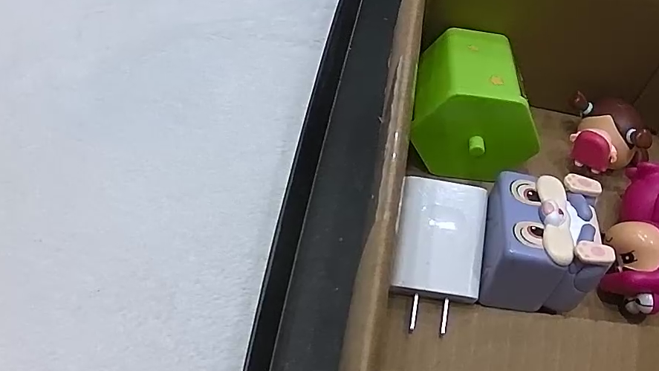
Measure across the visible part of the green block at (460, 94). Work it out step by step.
Actual size ≈ 6.4 cm
Edge pixels: (442, 34), (487, 180)
Apparent size = √((487 - 442)² + (180 - 34)²) = 153 px
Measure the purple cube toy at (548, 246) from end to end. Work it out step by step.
Actual size ≈ 5.0 cm
Edge pixels: (543, 308), (555, 179)
Apparent size = √((555 - 543)² + (308 - 179)²) = 130 px
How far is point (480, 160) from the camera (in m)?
0.220
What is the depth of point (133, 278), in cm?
23.4
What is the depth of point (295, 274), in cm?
23.1
